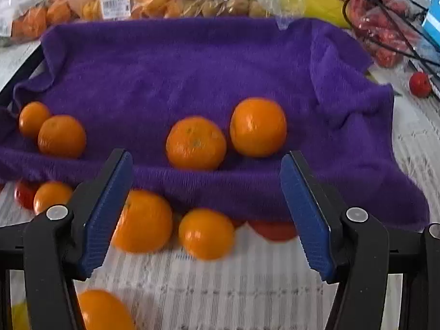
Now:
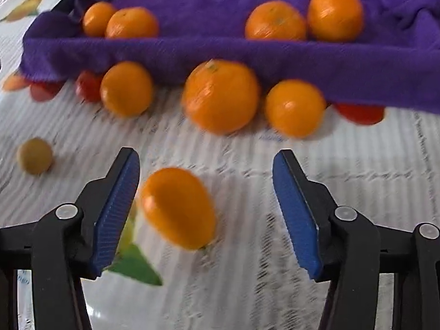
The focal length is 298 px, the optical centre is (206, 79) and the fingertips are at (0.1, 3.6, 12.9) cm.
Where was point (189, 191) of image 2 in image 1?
[113, 306]
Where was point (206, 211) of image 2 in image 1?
[129, 320]
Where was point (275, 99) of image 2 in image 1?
[187, 227]
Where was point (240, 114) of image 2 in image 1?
[154, 241]
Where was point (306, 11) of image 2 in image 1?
[228, 123]
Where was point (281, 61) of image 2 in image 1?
[195, 191]
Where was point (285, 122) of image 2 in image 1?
[195, 248]
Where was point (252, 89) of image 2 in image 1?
[165, 219]
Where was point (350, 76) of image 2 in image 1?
[263, 201]
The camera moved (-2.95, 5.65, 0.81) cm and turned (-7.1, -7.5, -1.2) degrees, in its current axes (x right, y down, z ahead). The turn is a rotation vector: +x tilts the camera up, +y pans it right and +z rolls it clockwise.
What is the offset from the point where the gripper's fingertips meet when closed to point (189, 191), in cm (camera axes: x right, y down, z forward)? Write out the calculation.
In image 1: (113, 306)
Lens distortion: too large to triangulate
Depth by eye: about 12.6 cm
Right of the camera: about -0.8 cm
Down from the camera: about 5.0 cm
Offset = (right, down, depth) - fingertips = (-0.8, 5.0, 12.6) - (0.1, 3.6, 12.9) = (-0.9, 1.4, -0.3) cm
Between the fingers? maybe
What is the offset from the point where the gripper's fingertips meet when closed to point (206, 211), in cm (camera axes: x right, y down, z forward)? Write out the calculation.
In image 1: (129, 320)
Lens distortion: too large to triangulate
Depth by eye: about 12.3 cm
Right of the camera: about 0.0 cm
Down from the camera: about 5.9 cm
Offset = (right, down, depth) - fingertips = (0.0, 5.9, 12.3) - (0.1, 3.6, 12.9) = (-0.1, 2.3, -0.6) cm
Between the fingers? no
